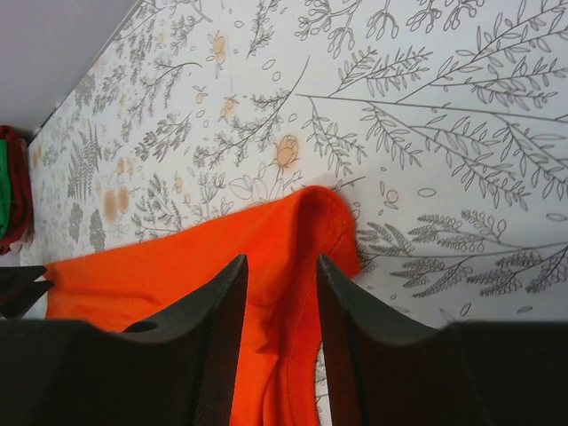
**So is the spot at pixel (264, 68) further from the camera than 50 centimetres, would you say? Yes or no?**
No

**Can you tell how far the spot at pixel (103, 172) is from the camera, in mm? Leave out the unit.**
421

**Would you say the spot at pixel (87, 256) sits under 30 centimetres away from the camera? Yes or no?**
No

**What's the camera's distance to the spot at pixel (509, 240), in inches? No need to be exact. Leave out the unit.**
5

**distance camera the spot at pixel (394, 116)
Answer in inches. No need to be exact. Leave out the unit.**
6

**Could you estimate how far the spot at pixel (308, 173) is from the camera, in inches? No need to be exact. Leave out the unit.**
8

